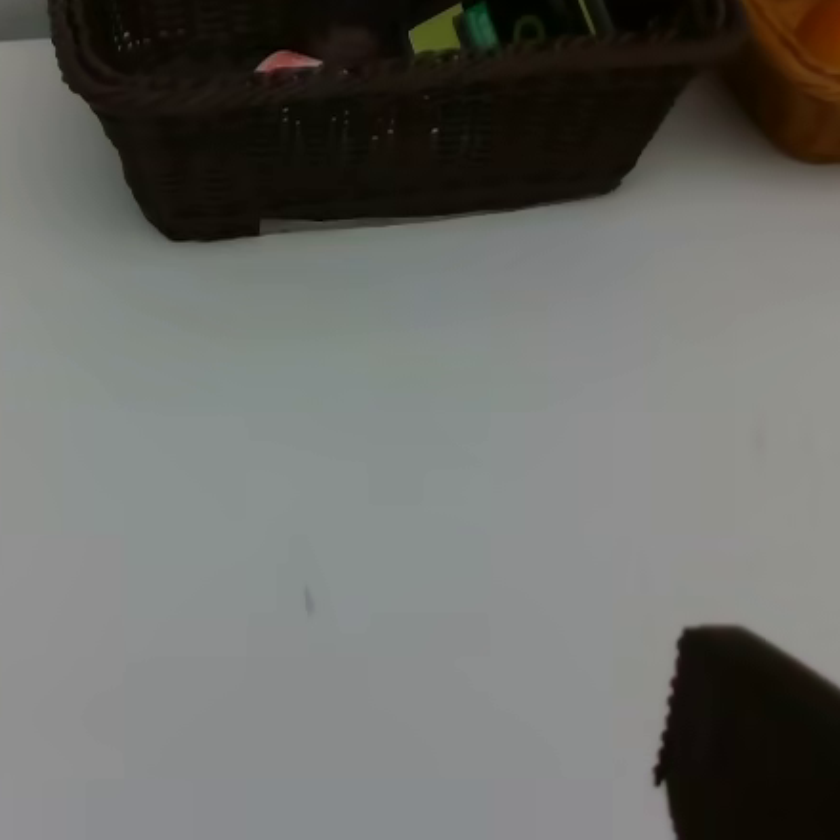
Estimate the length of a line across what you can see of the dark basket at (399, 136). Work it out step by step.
Actual size ≈ 26.6 cm
Edges: (65, 82), (688, 82)
Size in the image = 688 - 65 = 623 px
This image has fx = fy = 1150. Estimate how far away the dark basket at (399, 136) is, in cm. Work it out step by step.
Depth = focal length * actual size / size in the image = 1150 * 26.6 / 623 = 49.1 cm
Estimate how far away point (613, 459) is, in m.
0.463
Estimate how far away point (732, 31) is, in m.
0.493
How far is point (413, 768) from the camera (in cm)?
38.1
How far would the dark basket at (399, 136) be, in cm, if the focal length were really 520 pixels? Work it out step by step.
Depth = focal length * actual size / size in the image = 520 * 26.6 / 623 = 22.2 cm
